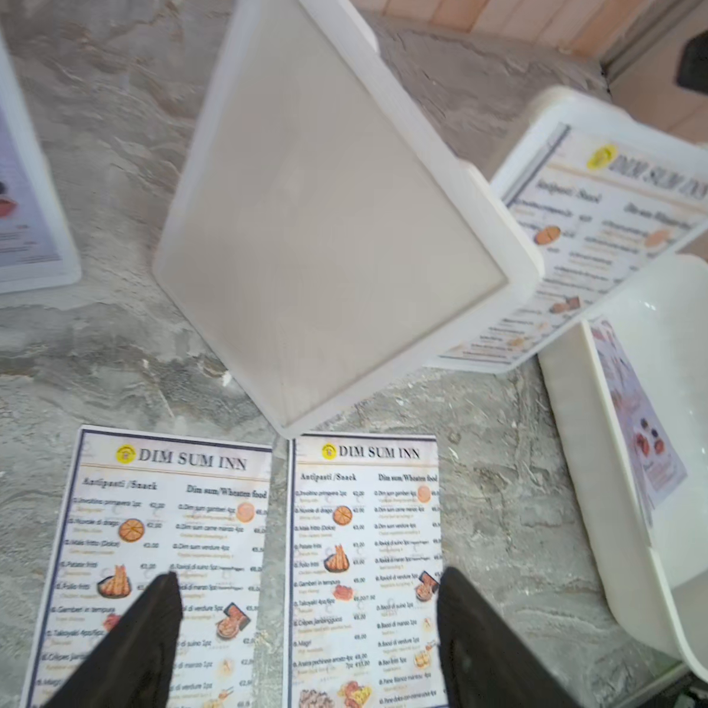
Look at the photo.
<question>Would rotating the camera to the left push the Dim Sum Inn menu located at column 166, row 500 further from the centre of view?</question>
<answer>No</answer>
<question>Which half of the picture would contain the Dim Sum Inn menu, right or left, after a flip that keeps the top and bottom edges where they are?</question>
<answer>Right</answer>
